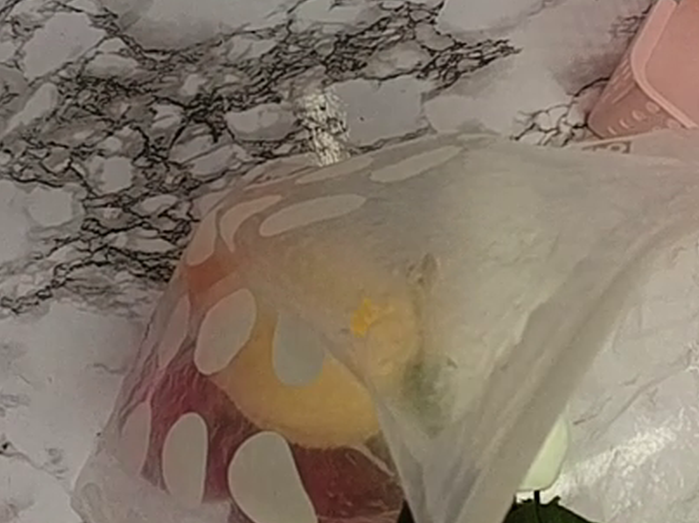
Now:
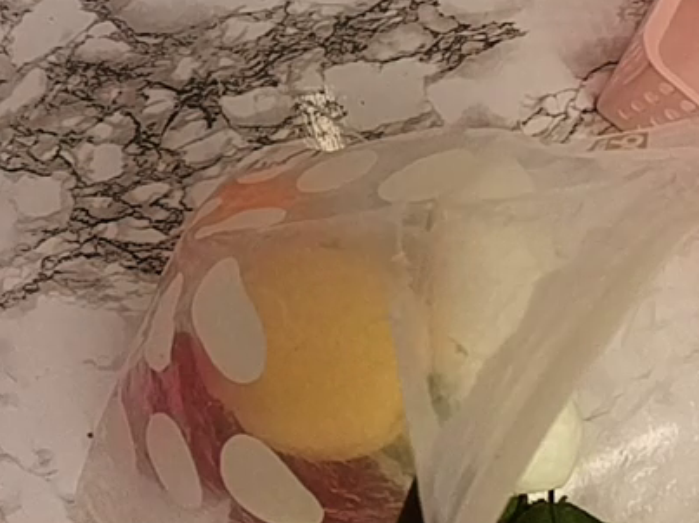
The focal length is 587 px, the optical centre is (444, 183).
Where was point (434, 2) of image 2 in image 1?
[431, 21]
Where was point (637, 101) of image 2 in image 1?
[625, 118]
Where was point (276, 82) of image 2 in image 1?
[279, 98]
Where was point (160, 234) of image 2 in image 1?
[168, 244]
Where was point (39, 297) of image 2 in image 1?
[51, 302]
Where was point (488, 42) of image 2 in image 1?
[483, 59]
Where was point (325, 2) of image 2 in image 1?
[326, 21]
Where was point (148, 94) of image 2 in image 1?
[156, 109]
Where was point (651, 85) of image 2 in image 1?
[638, 104]
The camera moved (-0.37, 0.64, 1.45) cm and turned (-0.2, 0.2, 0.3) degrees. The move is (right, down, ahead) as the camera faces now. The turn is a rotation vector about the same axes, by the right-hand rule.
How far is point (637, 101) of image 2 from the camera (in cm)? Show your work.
In image 1: (625, 118)
Lens distortion: too large to triangulate
Depth ≈ 31.0 cm
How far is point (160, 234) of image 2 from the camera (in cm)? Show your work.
In image 1: (168, 244)
Lens distortion: too large to triangulate
Depth ≈ 28.0 cm
